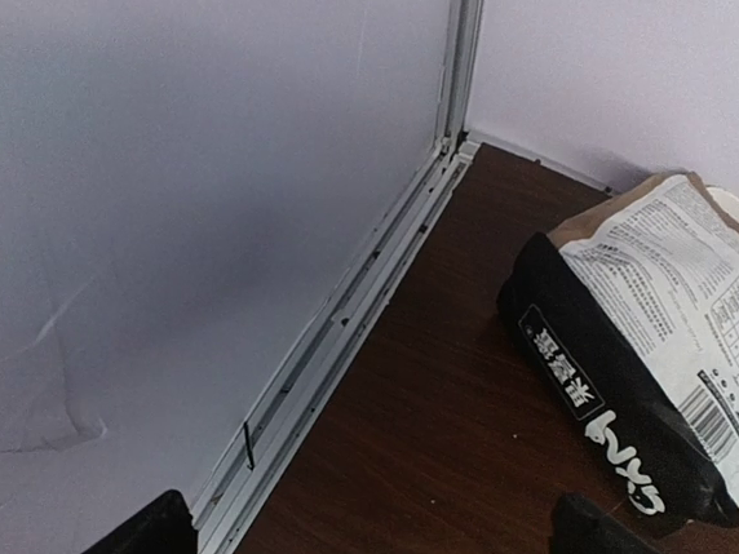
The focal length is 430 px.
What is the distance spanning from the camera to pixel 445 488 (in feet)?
0.994

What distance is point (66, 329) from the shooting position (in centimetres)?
15.7

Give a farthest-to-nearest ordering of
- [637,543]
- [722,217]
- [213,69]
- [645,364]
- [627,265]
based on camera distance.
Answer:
[722,217] → [627,265] → [645,364] → [213,69] → [637,543]

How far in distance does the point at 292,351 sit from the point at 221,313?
113 millimetres

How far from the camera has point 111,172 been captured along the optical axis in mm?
152

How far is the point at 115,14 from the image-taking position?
0.118 metres

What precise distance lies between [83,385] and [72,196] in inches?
3.72

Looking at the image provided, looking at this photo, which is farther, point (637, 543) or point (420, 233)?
point (420, 233)

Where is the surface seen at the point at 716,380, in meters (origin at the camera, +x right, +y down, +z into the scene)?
(0.240, 0.068, 0.228)

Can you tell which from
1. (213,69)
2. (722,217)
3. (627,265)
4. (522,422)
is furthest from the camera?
(722,217)

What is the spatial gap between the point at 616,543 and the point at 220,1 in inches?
8.95

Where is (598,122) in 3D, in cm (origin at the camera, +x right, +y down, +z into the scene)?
(27.2, -18.7, 44.8)

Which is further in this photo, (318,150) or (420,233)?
(420,233)

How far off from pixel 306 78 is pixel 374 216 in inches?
8.39

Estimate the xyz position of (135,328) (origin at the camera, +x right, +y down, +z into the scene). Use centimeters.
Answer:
(-12.0, 2.5, 19.9)

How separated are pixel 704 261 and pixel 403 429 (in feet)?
0.894

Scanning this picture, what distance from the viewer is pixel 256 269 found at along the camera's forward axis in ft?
0.938

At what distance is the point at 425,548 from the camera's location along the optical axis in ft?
0.912

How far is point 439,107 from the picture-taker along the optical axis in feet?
1.671

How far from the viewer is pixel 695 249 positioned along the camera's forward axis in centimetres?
27.3

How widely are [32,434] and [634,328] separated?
0.347m

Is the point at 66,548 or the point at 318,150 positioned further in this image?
the point at 318,150

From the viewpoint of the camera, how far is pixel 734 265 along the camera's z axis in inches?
10.16
